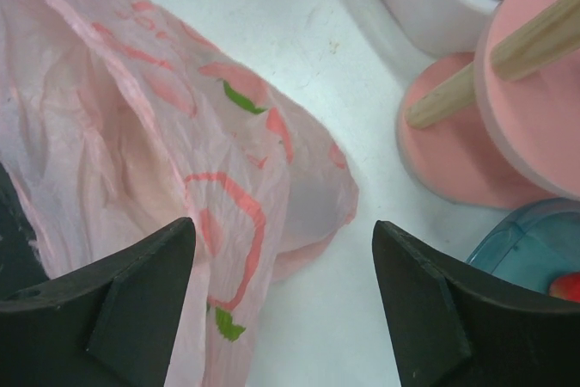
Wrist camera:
The TCP must translate sideways to align with the pink bag at <69, 82>, by 7.7 inches left.
From the lens, the pink bag at <69, 82> is about 13.0 inches away.
